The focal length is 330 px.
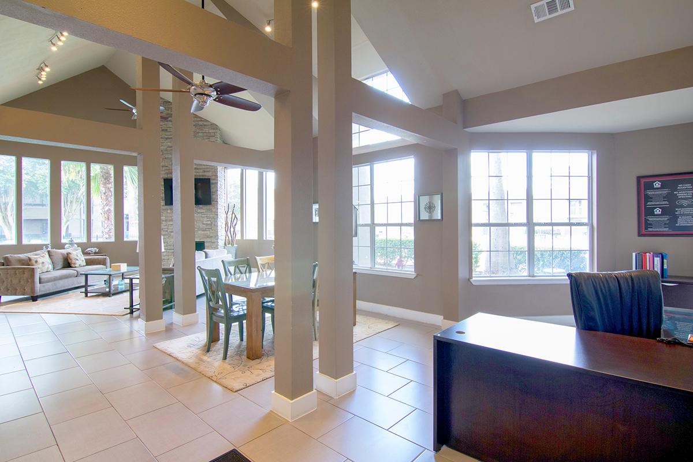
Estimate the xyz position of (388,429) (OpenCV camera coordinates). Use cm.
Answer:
(30, 142, 238)

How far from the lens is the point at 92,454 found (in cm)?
211

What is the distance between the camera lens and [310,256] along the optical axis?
2.60m

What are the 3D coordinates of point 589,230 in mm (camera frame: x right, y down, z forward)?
(3537, -4, 4855)

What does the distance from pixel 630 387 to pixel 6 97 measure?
11169 millimetres

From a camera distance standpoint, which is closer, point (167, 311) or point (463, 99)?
point (463, 99)

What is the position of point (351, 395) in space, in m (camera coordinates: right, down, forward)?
(0.04, 1.42, 2.86)

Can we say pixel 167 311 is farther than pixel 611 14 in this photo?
Yes

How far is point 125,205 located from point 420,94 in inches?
346

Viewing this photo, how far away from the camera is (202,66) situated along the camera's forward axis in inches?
78.5

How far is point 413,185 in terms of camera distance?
17.2 feet

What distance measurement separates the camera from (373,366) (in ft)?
11.4

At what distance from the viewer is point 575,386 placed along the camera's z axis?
171cm

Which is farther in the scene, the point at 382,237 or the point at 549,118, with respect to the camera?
the point at 382,237

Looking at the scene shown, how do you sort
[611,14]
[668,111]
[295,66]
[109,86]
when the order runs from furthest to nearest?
[109,86]
[668,111]
[611,14]
[295,66]

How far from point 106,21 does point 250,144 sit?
732 centimetres

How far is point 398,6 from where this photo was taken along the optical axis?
12.7ft

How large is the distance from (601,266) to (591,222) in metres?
0.65

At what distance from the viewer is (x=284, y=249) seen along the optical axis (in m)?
2.53

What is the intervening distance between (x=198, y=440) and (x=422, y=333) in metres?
3.03

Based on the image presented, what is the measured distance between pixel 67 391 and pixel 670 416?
4232mm

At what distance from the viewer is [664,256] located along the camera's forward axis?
4.22m

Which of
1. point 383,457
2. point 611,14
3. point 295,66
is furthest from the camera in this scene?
point 611,14
